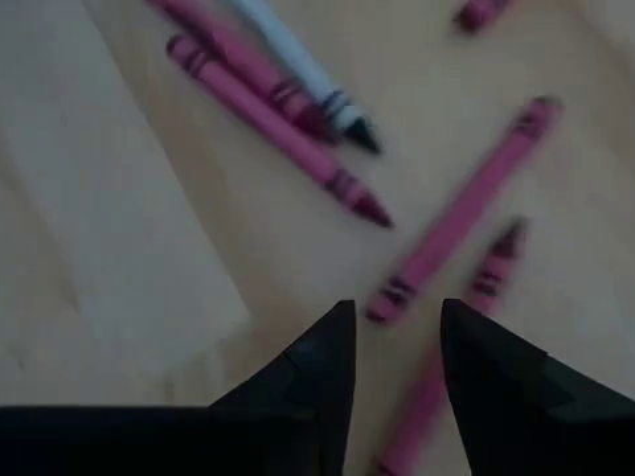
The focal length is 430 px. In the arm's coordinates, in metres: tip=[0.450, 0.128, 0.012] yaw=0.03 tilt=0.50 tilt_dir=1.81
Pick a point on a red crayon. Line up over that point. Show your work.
Red crayon: at (277, 87)
Spot straight below the gripper: (400, 310)
Gap right in the picture ≈ -0.038 m
Gap up in the picture ≈ 0.069 m
Picture right, in the arm's axes = (cos(yaw), sin(yaw)) = (cos(0.03), sin(0.03)) = (1.000, 0.030)
Picture up, in the arm's axes = (-sin(yaw), cos(yaw)) = (-0.030, 1.000)
Move = gap right · picture right + gap up · picture up = -0.038 · (1.000, 0.030) + 0.069 · (-0.030, 1.000) = (-0.040, 0.068) m
Target = tip + move = (0.450, 0.128) + (-0.040, 0.068) = (0.410, 0.196) m
Length of the move = √((-0.040)² + 0.068²) = 0.079 m
Lined up to begin with (within 0.02 m)? 0.079 ≥ 0.02, so no
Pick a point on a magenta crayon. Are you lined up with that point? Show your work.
Magenta crayon: at (188, 53)
Spot straight below the gripper: (400, 310)
Gap right in the picture ≈ -0.069 m
Gap up in the picture ≈ 0.083 m
Picture right, in the arm's axes = (cos(yaw), sin(yaw)) = (cos(0.03), sin(0.03)) = (1.000, 0.030)
Picture up, in the arm's axes = (-sin(yaw), cos(yaw)) = (-0.030, 1.000)
Move = gap right · picture right + gap up · picture up = -0.069 · (1.000, 0.030) + 0.083 · (-0.030, 1.000) = (-0.071, 0.081) m
Target = tip + move = (0.450, 0.128) + (-0.071, 0.081) = (0.379, 0.209) m
Length of the move = √((-0.071)² + 0.081²) = 0.108 m
Lined up (within 0.02 m)? 0.108 ≥ 0.02, so no
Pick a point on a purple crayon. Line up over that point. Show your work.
Purple crayon: at (429, 397)
Spot straight below the gripper: (400, 310)
Gap right in the picture ≈ 0.007 m
Gap up in the picture ≈ -0.024 m
Picture right, in the arm's axes = (cos(yaw), sin(yaw)) = (cos(0.03), sin(0.03)) = (1.000, 0.030)
Picture up, in the arm's axes = (-sin(yaw), cos(yaw)) = (-0.030, 1.000)
Move = gap right · picture right + gap up · picture up = 0.007 · (1.000, 0.030) + (-0.024) · (-0.030, 1.000) = (0.008, -0.024) m
Target = tip + move = (0.450, 0.128) + (0.008, -0.024) = (0.458, 0.104) m
Length of the move = √(0.008² + (-0.024)²) = 0.025 m
Lined up to begin with (within 0.02 m)? 0.025 ≥ 0.02, so no
